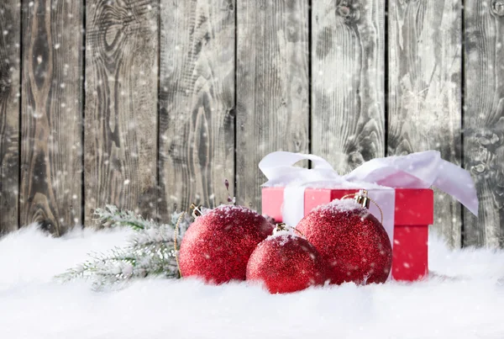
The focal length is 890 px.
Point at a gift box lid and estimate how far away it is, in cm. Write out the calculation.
Position in the image: (403, 205)
Endpoints: (264, 198), (433, 207)
Size in the image = √((433 − 264)² + (207 − 198)²) = 169 px
Real size ≈ 15.0 cm
Depth = focal length × real size / size in the image = 890 × 15.0 / 169 = 79.0 cm
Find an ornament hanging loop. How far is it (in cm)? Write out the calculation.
Position in the image: (177, 227)
Endpoints: (181, 277), (192, 203)
Size in the image = √((192 − 181)² + (277 − 203)²) = 75 px
Real size ≈ 6.5 cm
Depth = focal length × real size / size in the image = 890 × 6.5 / 75 = 77.1 cm
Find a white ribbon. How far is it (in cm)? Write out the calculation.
Position in the image: (366, 177)
Endpoints: (267, 177), (472, 179)
Size in the image = √((472 − 267)² + (179 − 177)²) = 205 px
Real size ≈ 18.4 cm
Depth = focal length × real size / size in the image = 890 × 18.4 / 205 = 79.9 cm
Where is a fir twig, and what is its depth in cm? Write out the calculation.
Position in the image: (135, 254)
Endpoints: (58, 278), (189, 224)
Size in the image = √((189 − 58)² + (278 − 224)²) = 142 px
Real size ≈ 12.3 cm
Depth = focal length × real size / size in the image = 890 × 12.3 / 142 = 77.1 cm
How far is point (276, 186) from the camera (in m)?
0.825
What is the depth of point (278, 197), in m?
0.816
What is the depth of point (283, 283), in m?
0.673
